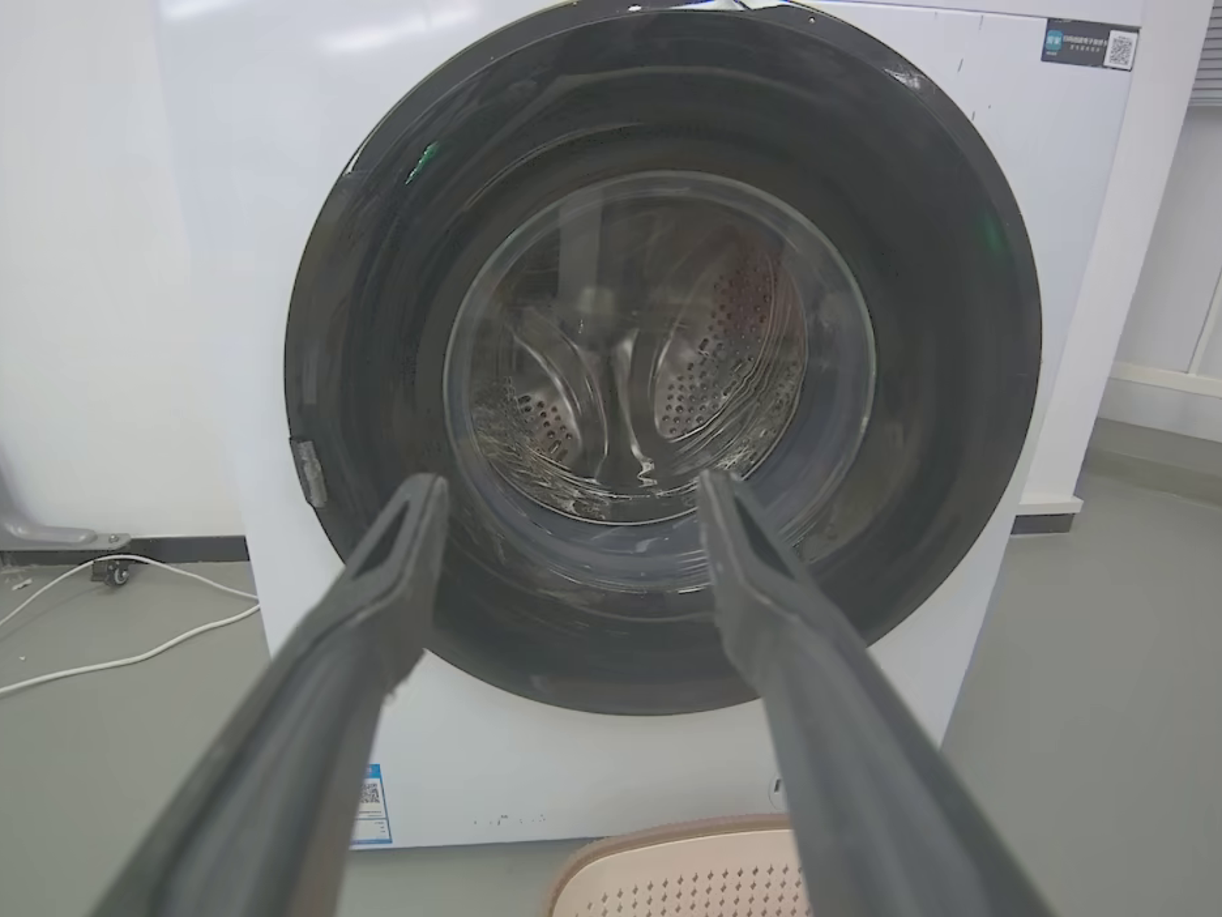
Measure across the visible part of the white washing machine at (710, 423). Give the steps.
True size ≈ 54.5 cm
Edge pixels: (227, 423), (1035, 423)
Apparent size = 1035 - 227 = 808 px
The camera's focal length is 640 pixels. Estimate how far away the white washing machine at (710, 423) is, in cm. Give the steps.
Depth = focal length * true size / apparent size = 640 * 54.5 / 808 = 43.2 cm
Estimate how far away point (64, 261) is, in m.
0.921
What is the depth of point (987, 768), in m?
0.737
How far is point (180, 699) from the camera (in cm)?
83.4
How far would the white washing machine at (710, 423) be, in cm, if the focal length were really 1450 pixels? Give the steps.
Depth = focal length * true size / apparent size = 1450 * 54.5 / 808 = 97.8 cm
